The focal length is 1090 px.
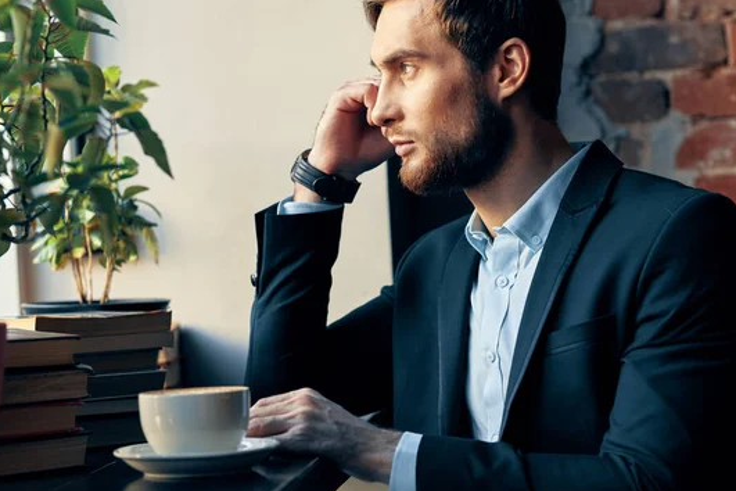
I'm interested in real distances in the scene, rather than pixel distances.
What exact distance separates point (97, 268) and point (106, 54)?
1.16ft

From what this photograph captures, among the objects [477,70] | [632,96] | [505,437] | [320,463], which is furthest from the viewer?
[632,96]

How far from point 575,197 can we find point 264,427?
0.50 metres

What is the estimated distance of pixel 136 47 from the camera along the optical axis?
180 centimetres

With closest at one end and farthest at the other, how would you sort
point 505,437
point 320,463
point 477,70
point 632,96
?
point 320,463, point 505,437, point 477,70, point 632,96

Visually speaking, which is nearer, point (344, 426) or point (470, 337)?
point (344, 426)

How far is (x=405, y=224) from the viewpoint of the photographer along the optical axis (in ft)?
6.28

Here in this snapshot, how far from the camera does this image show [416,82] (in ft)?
4.85

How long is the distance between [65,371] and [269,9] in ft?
2.99

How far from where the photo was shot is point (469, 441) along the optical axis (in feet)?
3.53

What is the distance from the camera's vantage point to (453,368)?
139 cm

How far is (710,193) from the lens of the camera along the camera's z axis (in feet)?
4.07

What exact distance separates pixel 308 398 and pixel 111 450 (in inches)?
9.2

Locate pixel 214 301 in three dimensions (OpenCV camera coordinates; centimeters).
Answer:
(-25, 9, 178)

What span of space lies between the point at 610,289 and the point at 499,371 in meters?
0.21

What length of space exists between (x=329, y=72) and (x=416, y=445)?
2.75 ft

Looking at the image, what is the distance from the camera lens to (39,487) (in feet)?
3.09

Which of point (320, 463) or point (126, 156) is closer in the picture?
point (320, 463)

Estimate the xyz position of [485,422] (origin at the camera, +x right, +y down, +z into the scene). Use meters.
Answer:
(0.15, 0.22, 1.37)

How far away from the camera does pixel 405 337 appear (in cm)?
150

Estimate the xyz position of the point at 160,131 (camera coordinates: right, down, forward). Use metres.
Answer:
(-0.34, -0.19, 1.79)

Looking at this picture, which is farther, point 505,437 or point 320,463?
point 505,437

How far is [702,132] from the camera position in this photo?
5.73ft
